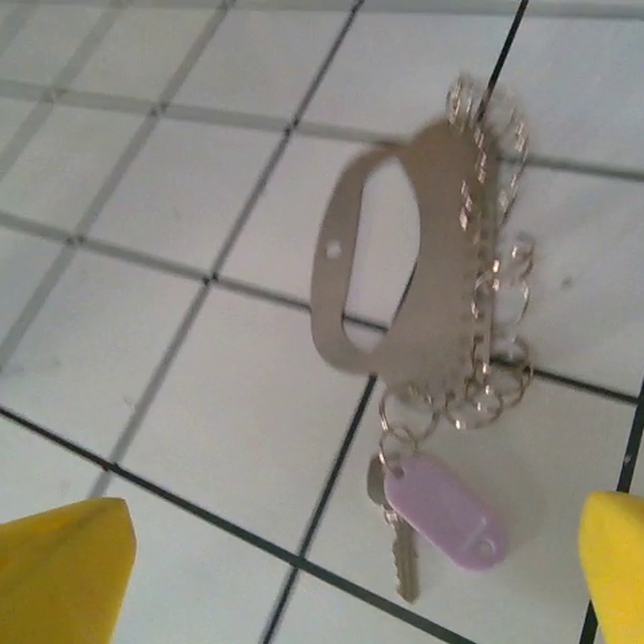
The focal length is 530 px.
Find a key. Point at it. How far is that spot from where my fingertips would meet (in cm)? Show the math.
Where the fingertips would meet: at (354, 523), depth ≈ 9.3 cm
Key: at (404, 535), depth ≈ 19.5 cm
Ahead = object depth − fingertip depth = 19.5 − 9.3 = 10.2 cm
Right of the fingertips ≈ 2.1 cm
Down from the fingertips ≈ 4.3 cm
Distance = √(ahead² + right² + down²) = √(10.2² + 2.1² + 4.3²) = 11.3 cm
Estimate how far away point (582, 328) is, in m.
0.209
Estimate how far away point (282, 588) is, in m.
0.199
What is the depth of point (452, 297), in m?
0.228
